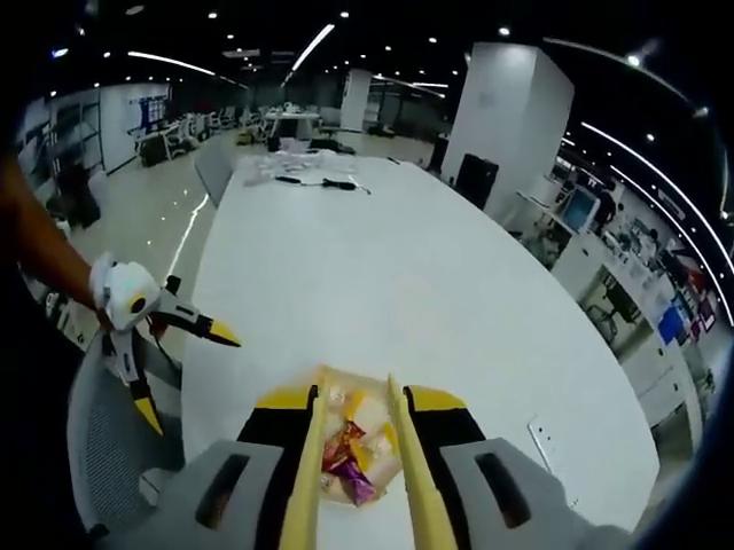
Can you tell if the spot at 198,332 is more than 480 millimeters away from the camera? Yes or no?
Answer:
No
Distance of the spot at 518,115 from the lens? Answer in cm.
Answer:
165.5
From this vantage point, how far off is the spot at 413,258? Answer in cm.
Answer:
67.0
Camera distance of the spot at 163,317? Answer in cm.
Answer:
23.3
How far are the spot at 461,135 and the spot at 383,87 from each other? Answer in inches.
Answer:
151.8
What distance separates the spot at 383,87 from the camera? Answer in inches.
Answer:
183.9
